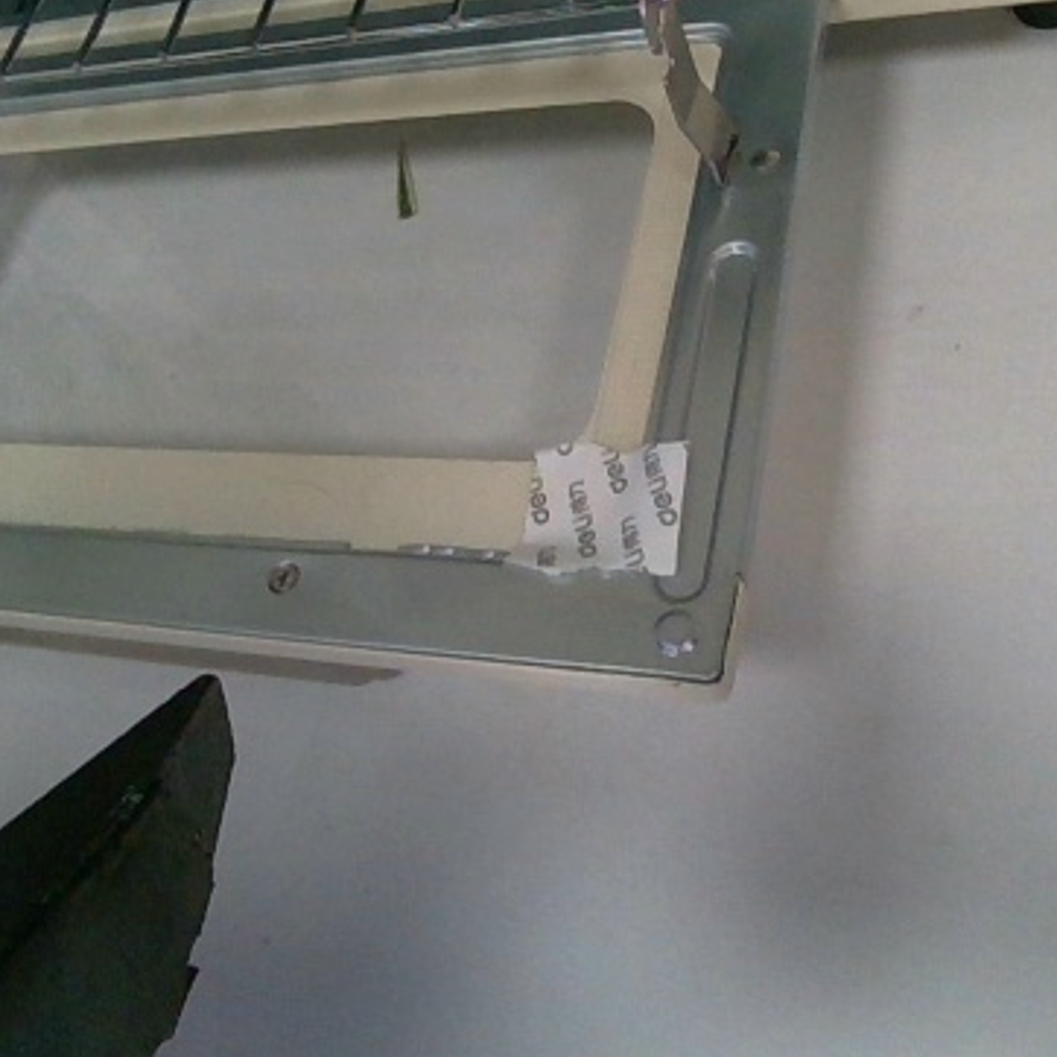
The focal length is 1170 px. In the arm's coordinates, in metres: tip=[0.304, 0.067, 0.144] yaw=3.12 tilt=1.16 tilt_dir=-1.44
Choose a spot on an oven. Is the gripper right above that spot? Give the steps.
Oven: pixel (270, 273)
Spot straight below the gripper: (854, 967)
Error right in the picture ≈ -0.132 m
Error up in the picture ≈ 0.177 m
Picture right, in the arm's axes = (cos(yaw), sin(yaw)) = (cos(3.12), sin(3.12)) = (-1.000, 0.022)
Picture up, in the arm's axes = (-sin(yaw), cos(yaw)) = (-0.022, -1.000)
Move = error right · picture right + error up · picture up = -0.132 · (-1.000, 0.022) + 0.177 · (-0.022, -1.000) = (0.128, -0.180) m
Goal = tip + move = (0.304, 0.067) + (0.128, -0.180) = (0.432, -0.113) m
Distance to move = √(0.128² + (-0.180)²) = 0.221 m
Lined up (within 0.02 m)? 0.221 ≥ 0.02, so no
